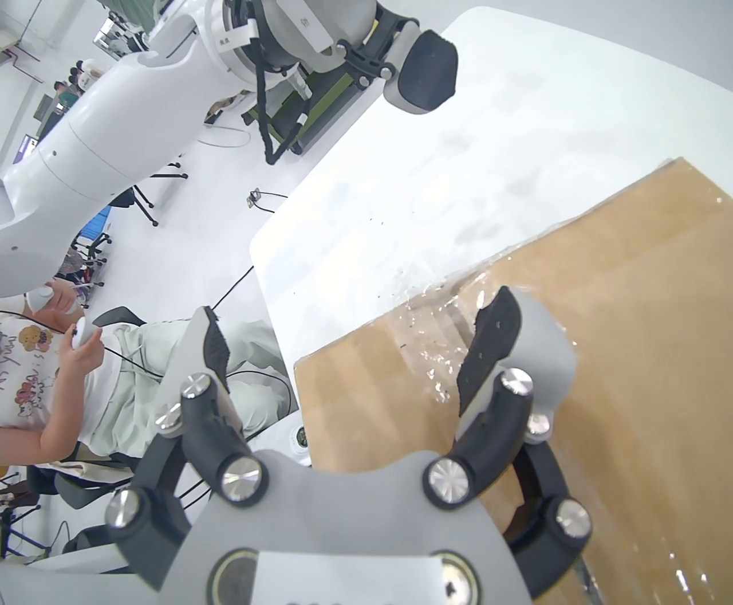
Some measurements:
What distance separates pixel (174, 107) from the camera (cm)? 22.2 centimeters
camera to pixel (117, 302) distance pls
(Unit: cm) 254.7 centimeters
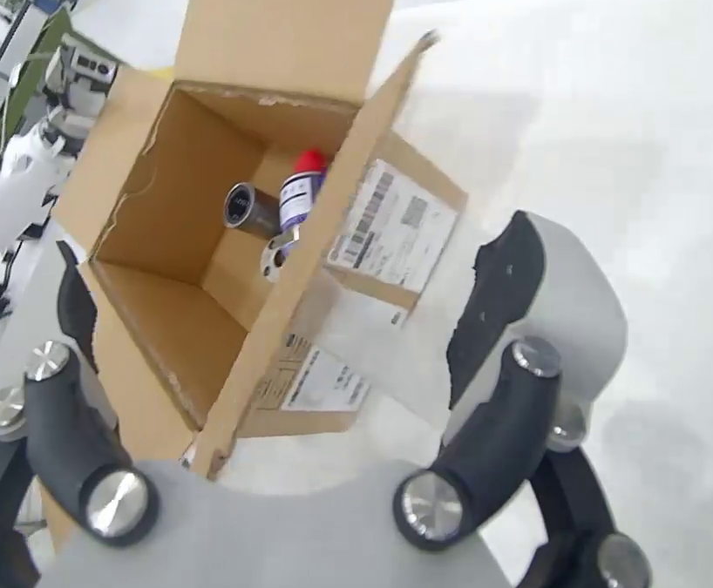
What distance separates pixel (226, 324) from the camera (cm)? 46.4 centimeters
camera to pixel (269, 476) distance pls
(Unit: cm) 43.7 centimeters
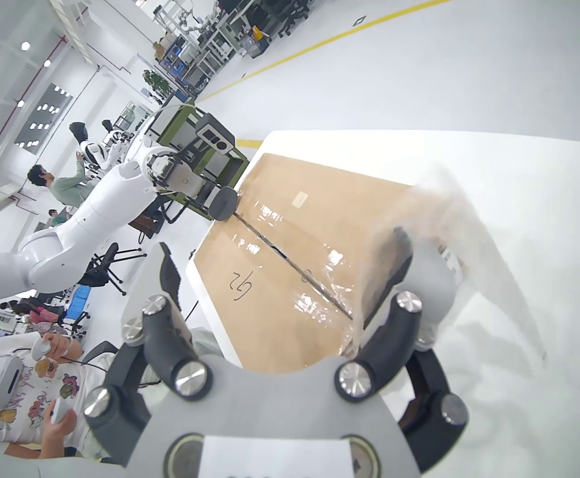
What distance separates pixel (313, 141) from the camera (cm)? 57.5 centimeters
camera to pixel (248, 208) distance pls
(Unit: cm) 34.4 centimeters
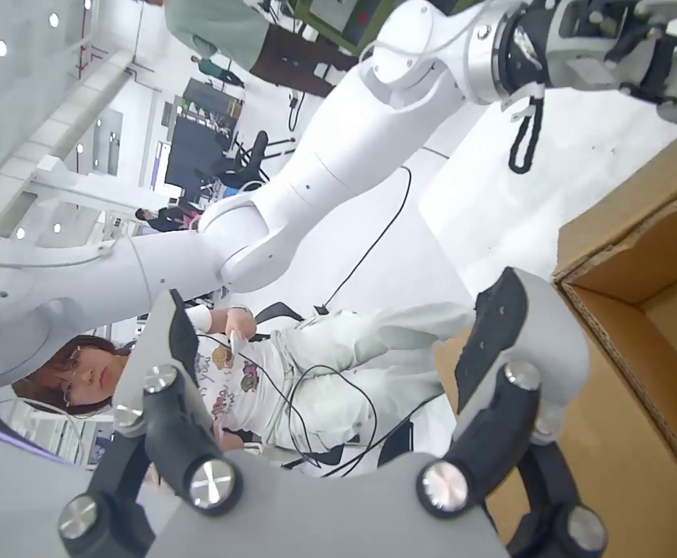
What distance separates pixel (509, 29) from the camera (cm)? 20.7 centimeters
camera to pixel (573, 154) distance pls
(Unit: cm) 36.5 centimeters
